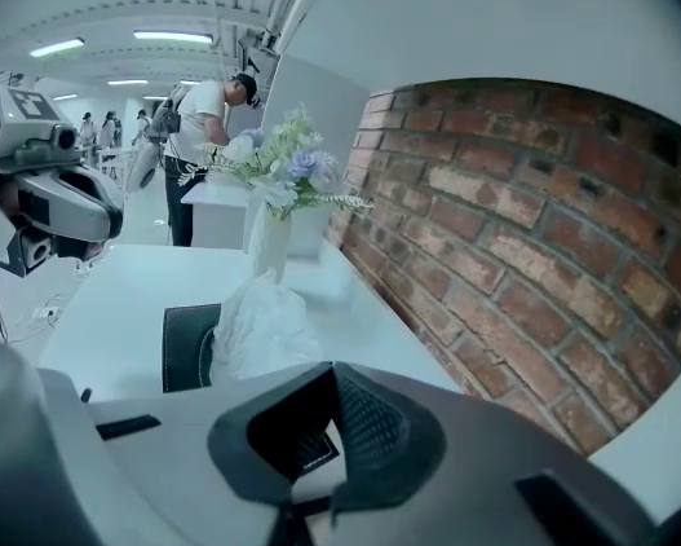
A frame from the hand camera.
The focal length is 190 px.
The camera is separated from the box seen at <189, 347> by 0.155 m.
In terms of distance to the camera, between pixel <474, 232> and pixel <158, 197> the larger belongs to pixel <158, 197>.
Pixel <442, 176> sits 0.325 m from the camera.
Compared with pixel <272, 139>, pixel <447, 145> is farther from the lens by 0.061 m.
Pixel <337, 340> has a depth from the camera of 0.357 m.
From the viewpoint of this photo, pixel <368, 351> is 0.354 m away.
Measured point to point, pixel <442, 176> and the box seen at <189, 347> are 0.459 m apart.
